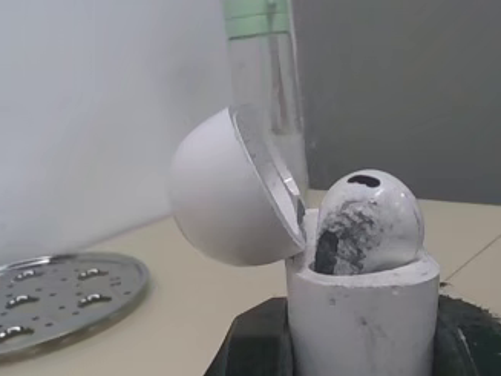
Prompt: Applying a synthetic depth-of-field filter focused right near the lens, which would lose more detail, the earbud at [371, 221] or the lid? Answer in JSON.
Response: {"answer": "the lid"}

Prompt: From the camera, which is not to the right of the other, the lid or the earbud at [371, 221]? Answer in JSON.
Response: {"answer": "the lid"}

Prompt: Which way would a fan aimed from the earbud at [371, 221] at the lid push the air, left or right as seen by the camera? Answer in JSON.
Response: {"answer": "left"}

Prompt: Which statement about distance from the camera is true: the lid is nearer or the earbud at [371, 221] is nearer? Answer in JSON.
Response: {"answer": "the earbud is nearer"}

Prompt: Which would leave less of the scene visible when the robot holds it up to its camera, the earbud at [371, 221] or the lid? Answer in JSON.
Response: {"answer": "the lid"}

